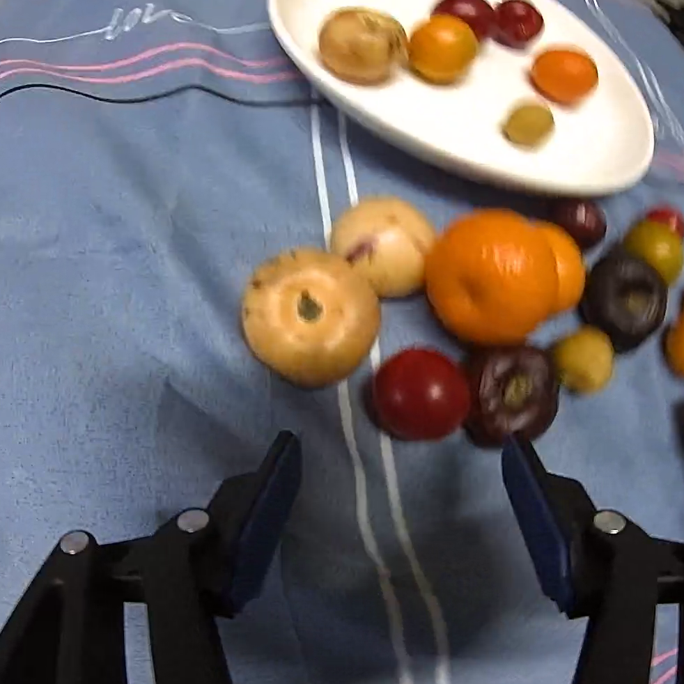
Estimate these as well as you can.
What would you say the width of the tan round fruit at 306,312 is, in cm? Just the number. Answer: 4.4
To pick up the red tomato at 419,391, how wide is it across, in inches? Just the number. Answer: 1.2
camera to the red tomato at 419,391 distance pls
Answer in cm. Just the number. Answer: 13.2
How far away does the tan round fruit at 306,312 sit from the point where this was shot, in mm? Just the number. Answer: 129
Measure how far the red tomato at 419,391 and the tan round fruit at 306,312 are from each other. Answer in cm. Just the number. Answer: 4.2
